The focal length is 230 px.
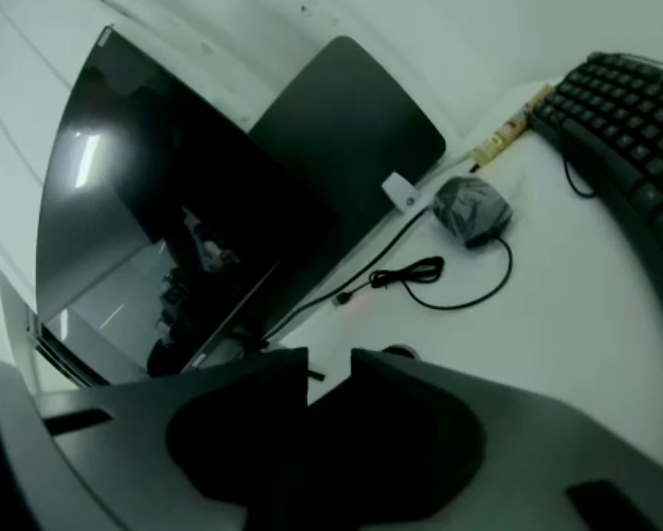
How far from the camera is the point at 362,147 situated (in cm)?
30.0

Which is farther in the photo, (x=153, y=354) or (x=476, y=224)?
(x=153, y=354)

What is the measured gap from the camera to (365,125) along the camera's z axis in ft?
0.936

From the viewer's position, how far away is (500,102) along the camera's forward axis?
29.4 centimetres

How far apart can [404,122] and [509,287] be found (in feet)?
0.877

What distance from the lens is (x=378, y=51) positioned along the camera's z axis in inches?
10.25

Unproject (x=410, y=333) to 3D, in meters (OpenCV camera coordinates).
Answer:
(0.074, 0.065, 0.207)

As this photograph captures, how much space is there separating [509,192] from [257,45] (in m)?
0.470

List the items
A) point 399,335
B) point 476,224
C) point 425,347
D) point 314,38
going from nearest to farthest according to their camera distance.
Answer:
point 476,224 < point 425,347 < point 399,335 < point 314,38

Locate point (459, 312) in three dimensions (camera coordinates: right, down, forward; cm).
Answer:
(10.8, 4.1, 17.8)

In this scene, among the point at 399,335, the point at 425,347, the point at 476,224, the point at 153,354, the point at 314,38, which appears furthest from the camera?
the point at 153,354

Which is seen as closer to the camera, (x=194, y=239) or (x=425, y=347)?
(x=425, y=347)

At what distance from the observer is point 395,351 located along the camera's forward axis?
205 mm

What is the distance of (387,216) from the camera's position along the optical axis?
0.357m

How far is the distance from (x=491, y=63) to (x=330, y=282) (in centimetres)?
54.4

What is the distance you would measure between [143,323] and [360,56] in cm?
50.7

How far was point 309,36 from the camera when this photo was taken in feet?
0.860

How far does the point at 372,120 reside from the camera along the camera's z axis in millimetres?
283

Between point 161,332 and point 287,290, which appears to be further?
point 287,290

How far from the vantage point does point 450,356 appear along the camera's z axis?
0.162 meters

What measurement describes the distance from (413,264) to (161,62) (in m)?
0.509

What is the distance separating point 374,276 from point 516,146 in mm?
251

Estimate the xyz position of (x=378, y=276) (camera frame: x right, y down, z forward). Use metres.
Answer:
(0.062, 0.015, 0.296)
